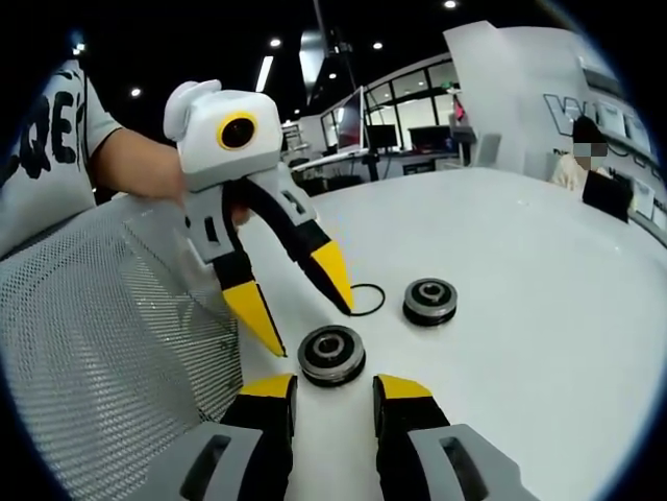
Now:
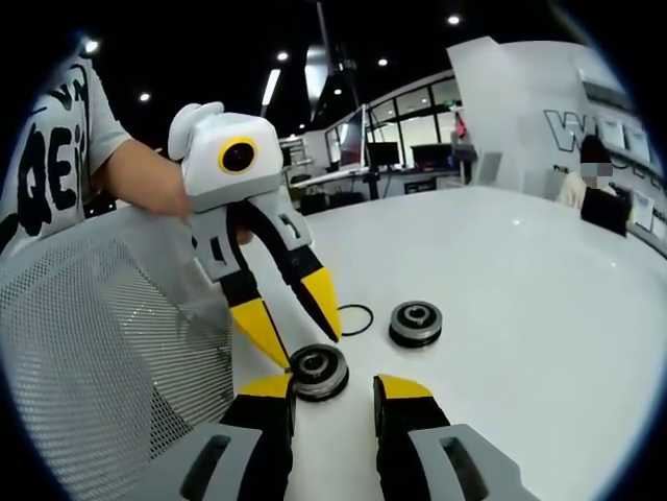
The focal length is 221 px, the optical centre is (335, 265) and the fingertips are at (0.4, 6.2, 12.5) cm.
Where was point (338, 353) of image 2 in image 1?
[353, 334]
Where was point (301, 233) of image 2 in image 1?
[306, 208]
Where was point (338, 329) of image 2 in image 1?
[352, 307]
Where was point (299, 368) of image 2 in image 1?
[313, 352]
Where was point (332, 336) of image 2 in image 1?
[348, 313]
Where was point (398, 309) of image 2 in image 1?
[412, 286]
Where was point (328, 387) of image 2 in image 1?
[343, 371]
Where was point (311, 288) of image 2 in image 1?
[322, 262]
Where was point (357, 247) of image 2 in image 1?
[362, 227]
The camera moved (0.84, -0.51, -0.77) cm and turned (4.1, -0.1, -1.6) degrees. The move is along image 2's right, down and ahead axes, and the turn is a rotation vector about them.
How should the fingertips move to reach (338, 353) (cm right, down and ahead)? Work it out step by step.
Same point in image 1: (353, 334)
Lens distortion: small
Corrected for the turn = (353, 334) rotated by (-4.1, 0.1, 1.6) degrees = (352, 352)
Disparity in x = 352 - 338 = 14 px
Pixels from centre = 352 - 335 = 17 px
Depth = (focal length * move right - pixels from centre * move ahead) / disparity = (221 * 0.84 - 17 * (-0.77)) / 14 = (185.64 - (-13.09)) / 14 = 198.73 / 14 = 14.2 cm
Right of the camera ~ 0.2 cm
Down from the camera ~ 6.0 cm
Offset = (right, down, depth) - fingertips = (0.2, 6.0, 14.2) - (0.4, 6.2, 12.5) = (-0.2, -0.2, 1.7) cm
Between the fingers? no
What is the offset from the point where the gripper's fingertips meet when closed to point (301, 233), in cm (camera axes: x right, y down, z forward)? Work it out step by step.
Same point in image 1: (306, 208)
Lens distortion: small
Corrected for the turn = (306, 208) rotated by (-4.1, 0.1, 1.6) degrees = (308, 224)
Disparity in y = 224 - 233 = -9 px, too small to triangulate
Estimated depth ~ 15.5 cm
Right of the camera = (x - centre x) * depth / focal length = (301 - 335) * 15.5 / 221 = -2.4 cm
Down from the camera = (y - centre y) * depth / focal length = (233 - 265) * 15.5 / 221 = -2.2 cm
Offset = (right, down, depth) - fingertips = (-2.4, -2.2, 15.5) - (0.4, 6.2, 12.5) = (-2.8, -8.4, 3.0) cm
Between the fingers? no
